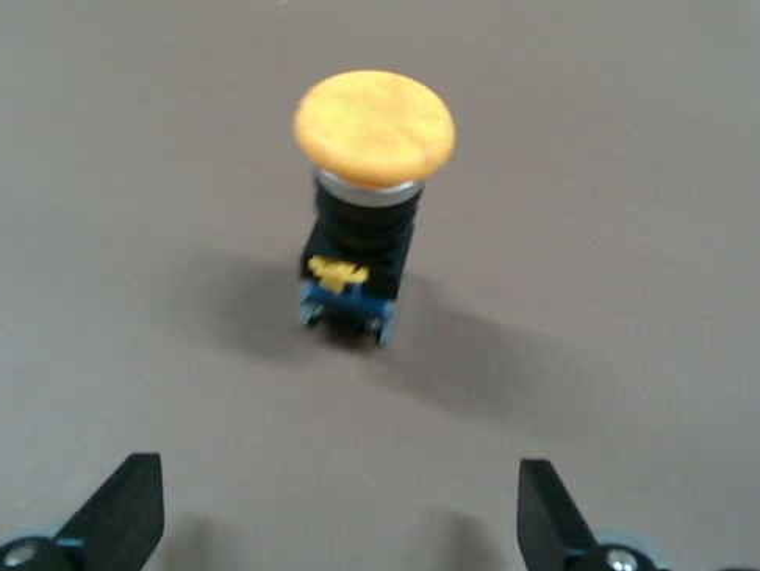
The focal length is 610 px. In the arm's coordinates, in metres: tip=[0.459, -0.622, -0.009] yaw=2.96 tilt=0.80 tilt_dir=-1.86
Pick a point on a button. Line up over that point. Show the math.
Button: pixel (372, 199)
Spot straight below the gripper: (342, 497)
Offset right in the image ≈ 0.003 m
Offset up in the image ≈ 0.050 m
Image right, in the arm's axes = (cos(yaw), sin(yaw)) = (cos(2.96), sin(2.96)) = (-0.984, 0.181)
Image up, in the arm's axes = (-sin(yaw), cos(yaw)) = (-0.181, -0.984)
Move = offset right × image right + offset up × image up = 0.003 × (-0.984, 0.181) + 0.050 × (-0.181, -0.984) = (-0.012, -0.049) m
Target = tip + move = (0.459, -0.622) + (-0.012, -0.049) = (0.447, -0.671) m
Length of the move = √((-0.012)² + (-0.049)²) = 0.050 m
Lined up before the move (within 0.02 m)? 0.050 ≥ 0.02, so no
